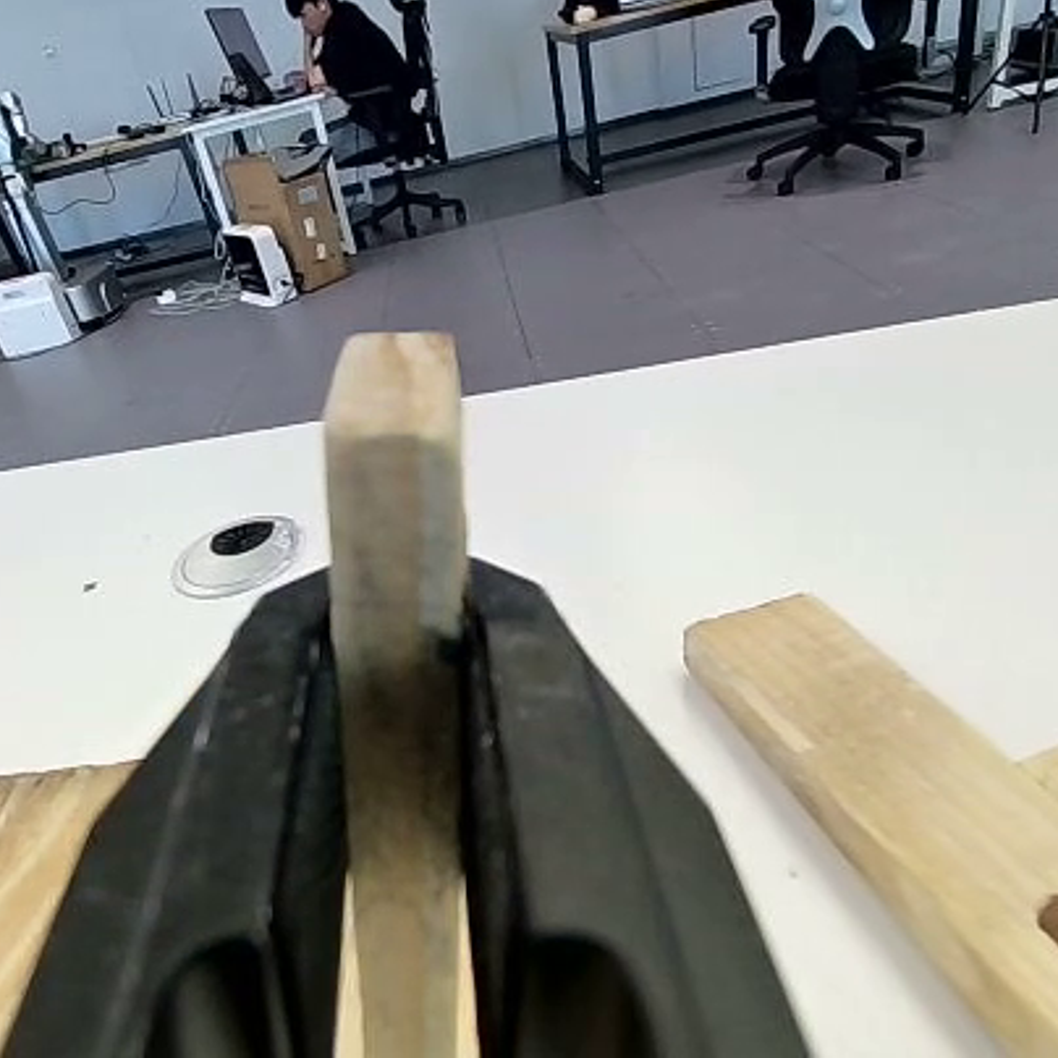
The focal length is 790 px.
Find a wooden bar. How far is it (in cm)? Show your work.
Position in the image: (396, 509)
Edge pixels: (338, 698), (456, 693)
Apparent size = √((456 - 338)² + (698 - 693)²) = 118 px
True size ≈ 1.1 cm
Depth = focal length · true size / apparent size = 790 · 1.1 / 118 = 7.4 cm
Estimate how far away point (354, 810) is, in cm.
7.9
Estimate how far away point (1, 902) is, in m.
0.180
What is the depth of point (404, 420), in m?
0.069
